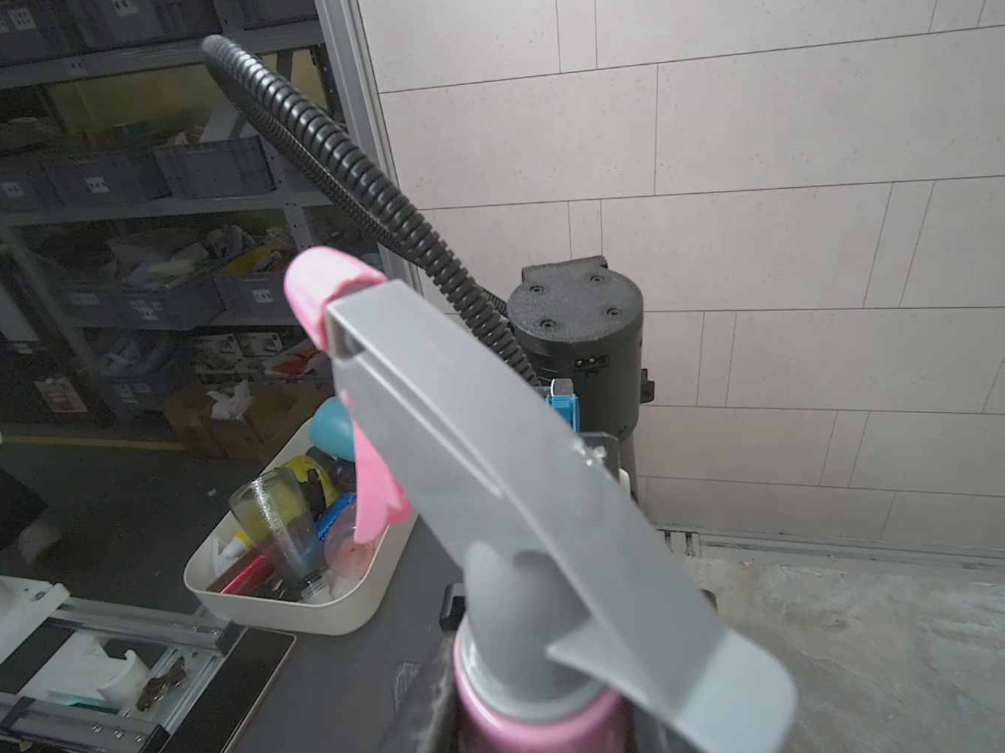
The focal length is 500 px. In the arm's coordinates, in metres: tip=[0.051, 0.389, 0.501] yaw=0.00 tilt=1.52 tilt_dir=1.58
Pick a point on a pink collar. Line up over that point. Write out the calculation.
Pink collar: pixel (538, 732)
Where the gripper would land: (544, 656)
Gap right in the image ~ 0.000 m
Gap up in the image ~ -0.018 m
Image right, in the arm's axes = (cos(yaw), sin(yaw)) = (cos(0.00), sin(0.00)) = (1.000, 0.000)
Image up, in the arm's axes = (-sin(yaw), cos(yaw)) = (0.000, 1.000)
Move = gap right * image right + gap up * image up = 0.000 * (1.000, 0.000) + (-0.018) * (0.000, 1.000) = (0.000, -0.018) m
Goal = tip + move = (0.051, 0.389) + (0.000, -0.018) = (0.051, 0.371) m
Distance to move = sqrt(0.000**2 + (-0.018)**2) = 0.018 m
Lined up before moving (within 0.02 m)? 0.018 < 0.02, so yes
